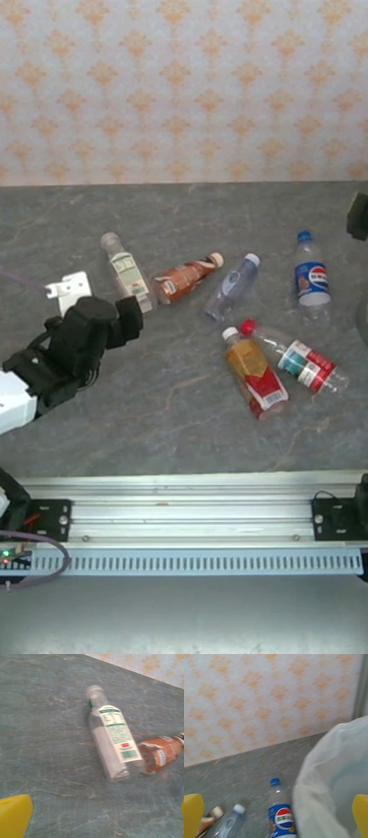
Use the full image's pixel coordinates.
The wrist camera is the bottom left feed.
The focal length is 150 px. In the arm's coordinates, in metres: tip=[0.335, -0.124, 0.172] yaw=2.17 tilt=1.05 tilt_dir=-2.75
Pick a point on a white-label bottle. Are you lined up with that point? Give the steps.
White-label bottle: pixel (112, 744)
Spot straight below the gripper: (73, 824)
Offset right in the image ≈ 0.040 m
Offset up in the image ≈ 0.107 m
Image right, in the arm's axes = (cos(yaw), sin(yaw)) = (cos(2.17), sin(2.17)) = (-0.564, 0.826)
Image up, in the arm's axes = (-sin(yaw), cos(yaw)) = (-0.826, -0.564)
Move = offset right × image right + offset up × image up = 0.040 × (-0.564, 0.826) + 0.107 × (-0.826, -0.564) = (-0.111, -0.027) m
Goal = tip + move = (0.335, -0.124) + (-0.111, -0.027) = (0.224, -0.151) m
Length of the move = √((-0.111)² + (-0.027)²) = 0.114 m
Lined up (within 0.02 m)? 0.114 ≥ 0.02, so no
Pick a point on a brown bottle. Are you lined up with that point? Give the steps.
Brown bottle: pixel (162, 753)
Spot straight below the gripper: (73, 824)
Offset right in the image ≈ 0.130 m
Offset up in the image ≈ 0.105 m
Image right, in the arm's axes = (cos(yaw), sin(yaw)) = (cos(2.17), sin(2.17)) = (-0.564, 0.826)
Image up, in the arm's axes = (-sin(yaw), cos(yaw)) = (-0.826, -0.564)
Move = offset right × image right + offset up × image up = 0.130 × (-0.564, 0.826) + 0.105 × (-0.826, -0.564) = (-0.160, 0.048) m
Goal = tip + move = (0.335, -0.124) + (-0.160, 0.048) = (0.175, -0.076) m
Length of the move = √((-0.160)² + 0.048²) = 0.167 m
Lined up (within 0.02 m)? 0.167 ≥ 0.02, so no
